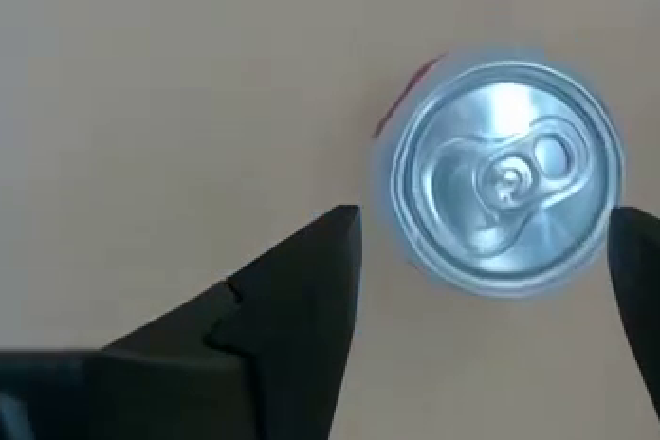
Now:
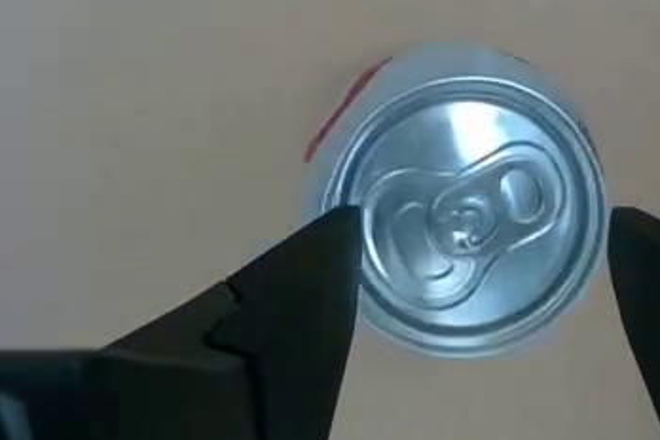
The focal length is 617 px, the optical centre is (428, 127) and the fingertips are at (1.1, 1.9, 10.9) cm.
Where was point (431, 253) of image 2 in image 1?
[480, 207]
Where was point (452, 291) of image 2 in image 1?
[496, 240]
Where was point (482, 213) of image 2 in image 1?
[522, 174]
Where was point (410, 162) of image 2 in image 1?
[461, 133]
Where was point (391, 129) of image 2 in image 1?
[445, 107]
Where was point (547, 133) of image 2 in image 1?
[573, 110]
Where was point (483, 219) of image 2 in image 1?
[523, 179]
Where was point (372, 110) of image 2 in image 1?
[430, 92]
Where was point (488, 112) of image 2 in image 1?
[524, 92]
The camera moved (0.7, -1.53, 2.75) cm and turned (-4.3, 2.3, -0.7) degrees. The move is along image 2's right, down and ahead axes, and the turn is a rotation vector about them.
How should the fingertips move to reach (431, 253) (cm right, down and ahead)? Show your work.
Match in image 1: (480, 207)
Lens distortion: small
With the camera's turn undone = (480, 207) rotated by (4.3, -2.3, 0.7) degrees = (454, 161)
Disparity in y = 161 - 253 = -92 px
Pixels from centre = 161 - 127 = 34 px
Depth = (focal length · move down - pixels from centre · move ahead) / disparity = (617 · (-1.53) - 34 · 2.75) / (-92) = (-944.01 - 93.5) / (-92) = -1037.51 / (-92) = 11.3 cm
Right of the camera = (x - centre x) · depth / focal length = (431 - 428) · 11.3 / 617 = 0.1 cm
Down from the camera = (y - centre y) · depth / focal length = (253 - 127) · 11.3 / 617 = 2.3 cm
From the fingertips = (right, down, depth) - fingertips = (0.1, 2.3, 11.3) - (1.1, 1.9, 10.9) = (-1.0, 0.4, 0.4) cm
If I closed now, would that point be between the fingertips? yes
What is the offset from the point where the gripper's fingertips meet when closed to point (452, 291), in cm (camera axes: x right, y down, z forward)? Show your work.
Match in image 1: (496, 240)
Lens distortion: small
With the camera's turn undone = (496, 240) rotated by (4.3, -2.3, 0.7) degrees = (469, 193)
Disparity in y = 193 - 291 = -98 px
Pixels from centre = 193 - 127 = 66 px
Depth = (focal length · move down - pixels from centre · move ahead) / disparity = (617 · (-1.53) - 66 · 2.75) / (-98) = (-944.01 - 181.5) / (-98) = -1125.51 / (-98) = 11.5 cm
Right of the camera = (x - centre x) · depth / focal length = (452 - 428) · 11.5 / 617 = 0.4 cm
Down from the camera = (y - centre y) · depth / focal length = (291 - 127) · 11.5 / 617 = 3.1 cm
From the fingertips = (right, down, depth) - fingertips = (0.4, 3.1, 11.5) - (1.1, 1.9, 10.9) = (-0.7, 1.2, 0.6) cm
If I closed now, would that point be between the fingertips? maybe
